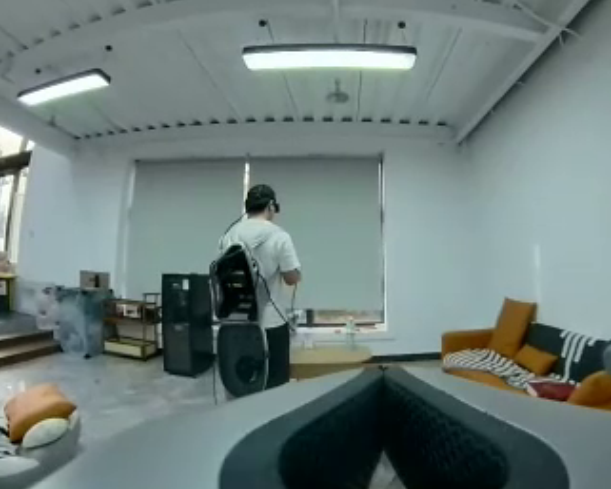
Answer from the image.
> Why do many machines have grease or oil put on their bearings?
It reduces friction and wear between the moving parts.
> depth from camera for the ceiling strip lights seen at (328,58)
In cm, please. No need to be exact. Say it as you would aloud.
One hundred eighty centimetres.
> What is the distance between the ceiling strip lights seen at (328,58) and pixel (379,155), measured point to point (cm)? No need to be exact. Say it as you would aloud.
Two hundred nine centimetres.
> Is pixel (307,78) farther from the camera than pixel (236,35)? Return a boolean.
True
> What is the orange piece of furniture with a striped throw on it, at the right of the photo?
A sofa
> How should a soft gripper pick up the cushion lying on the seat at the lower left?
Pinch it gently by an edge
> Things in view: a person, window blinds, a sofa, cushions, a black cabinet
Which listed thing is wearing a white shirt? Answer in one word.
Person
